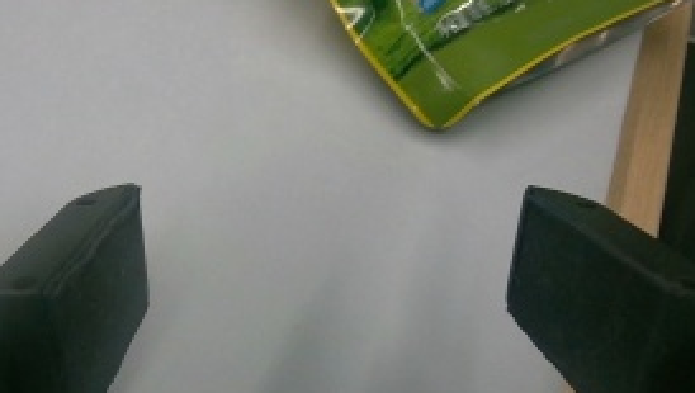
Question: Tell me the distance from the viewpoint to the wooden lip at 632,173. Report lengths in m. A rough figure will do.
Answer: The camera sees the wooden lip at 632,173 at a depth of 0.17 meters.

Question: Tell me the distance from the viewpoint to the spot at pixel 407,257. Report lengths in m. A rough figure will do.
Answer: The camera sees the spot at pixel 407,257 at a depth of 0.15 meters.

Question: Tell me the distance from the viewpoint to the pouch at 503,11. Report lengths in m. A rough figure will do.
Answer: The camera sees the pouch at 503,11 at a depth of 0.18 meters.

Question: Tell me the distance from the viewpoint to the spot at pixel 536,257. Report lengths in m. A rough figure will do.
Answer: The camera sees the spot at pixel 536,257 at a depth of 0.10 meters.

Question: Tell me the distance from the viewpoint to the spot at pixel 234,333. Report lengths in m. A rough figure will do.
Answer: The camera sees the spot at pixel 234,333 at a depth of 0.13 meters.

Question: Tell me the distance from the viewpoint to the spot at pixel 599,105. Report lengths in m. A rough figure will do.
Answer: The camera sees the spot at pixel 599,105 at a depth of 0.19 meters.

